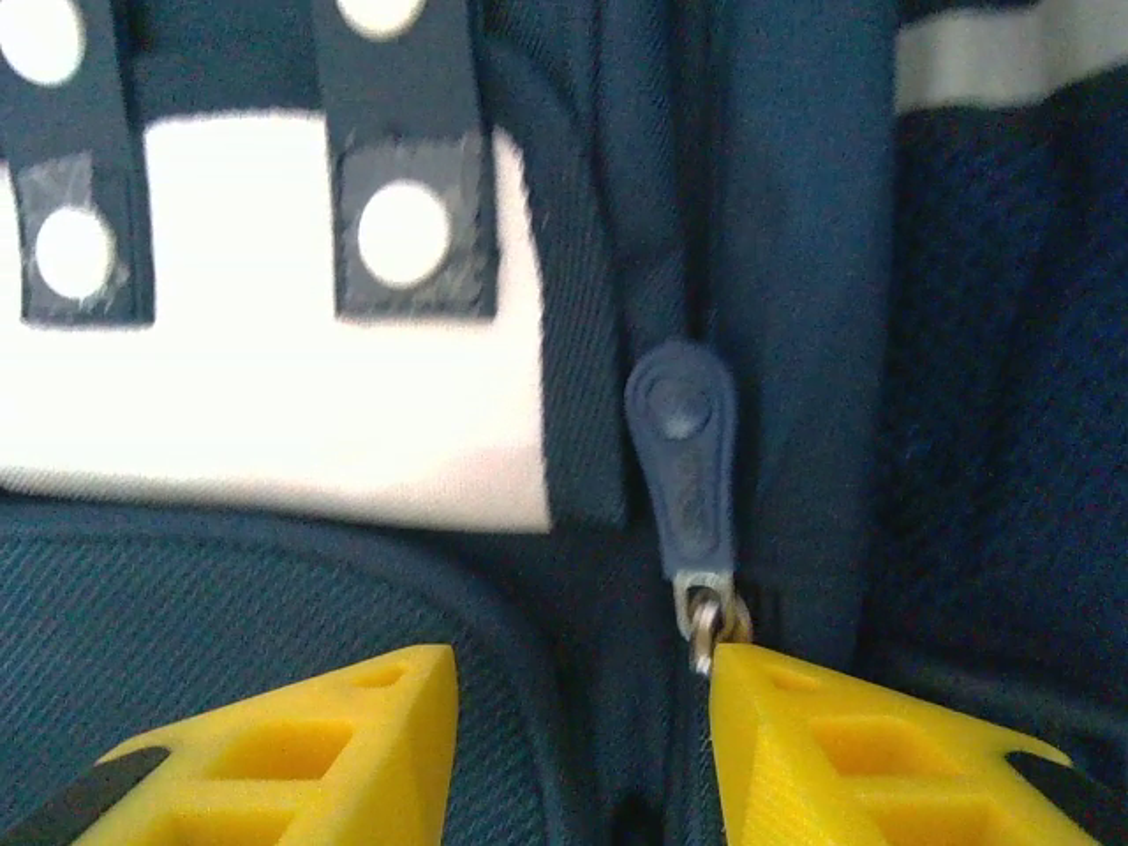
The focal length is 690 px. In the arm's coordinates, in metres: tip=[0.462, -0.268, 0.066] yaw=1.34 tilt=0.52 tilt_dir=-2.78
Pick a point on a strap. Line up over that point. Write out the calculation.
Strap: at (73, 150)
Where the gripper would land: (590, 658)
Error right in the picture ≈ -0.073 m
Error up in the picture ≈ 0.074 m
Picture right, in the arm's axes = (cos(yaw), sin(yaw)) = (cos(1.34), sin(1.34)) = (0.229, 0.973)
Picture up, in the arm's axes = (-sin(yaw), cos(yaw)) = (-0.973, 0.229)
Move = error right × picture right + error up × picture up = -0.073 × (0.229, 0.973) + 0.074 × (-0.973, 0.229) = (-0.089, -0.054) m
Goal = tip + move = (0.462, -0.268) + (-0.089, -0.054) = (0.373, -0.322) m
Distance to move = √((-0.089)² + (-0.054)²) = 0.104 m
Lined up already (within 0.02 m)? 0.104 ≥ 0.02, so no
